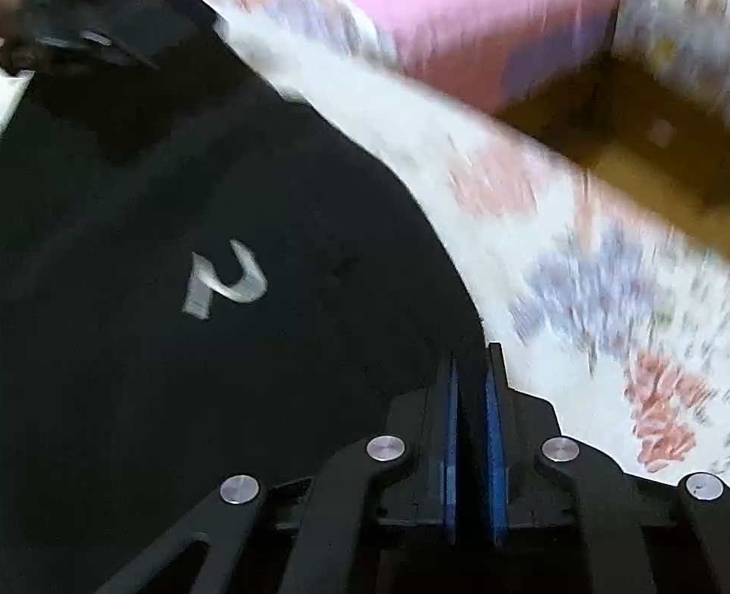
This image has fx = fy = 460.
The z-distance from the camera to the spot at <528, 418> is 9.2 centimeters.
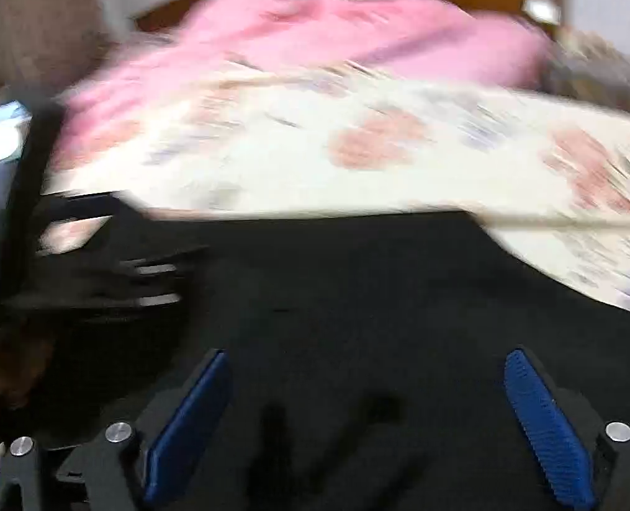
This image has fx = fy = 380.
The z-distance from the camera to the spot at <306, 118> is 41.4 centimeters.
